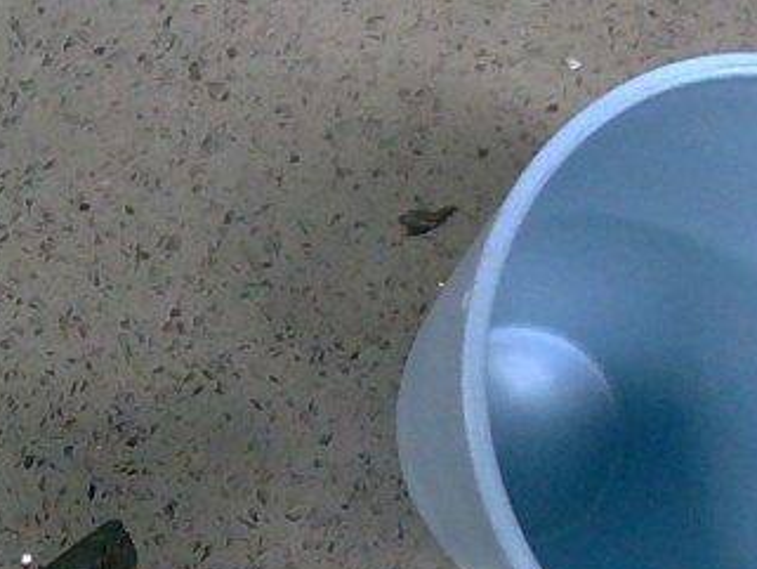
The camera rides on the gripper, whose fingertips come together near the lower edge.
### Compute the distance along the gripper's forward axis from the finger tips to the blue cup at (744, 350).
around 0.071 m

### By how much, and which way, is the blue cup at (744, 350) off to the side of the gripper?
0.045 m to the right

